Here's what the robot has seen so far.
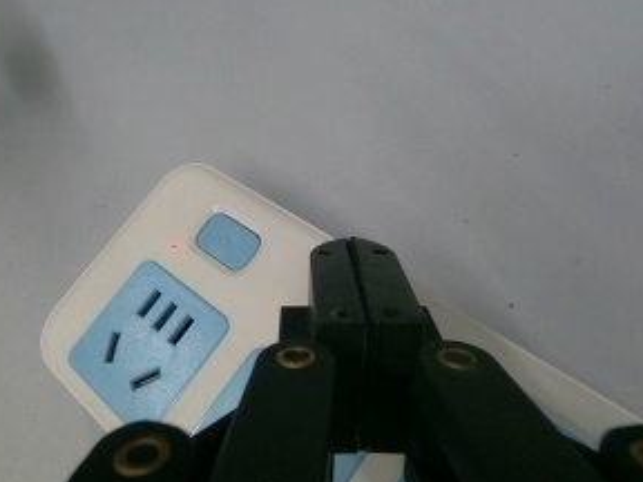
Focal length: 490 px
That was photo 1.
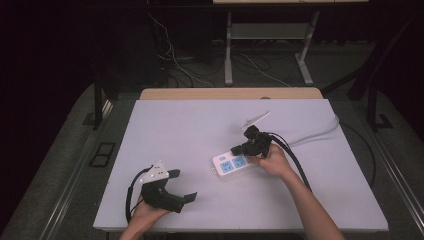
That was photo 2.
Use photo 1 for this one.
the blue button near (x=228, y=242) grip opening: 0.012 m.
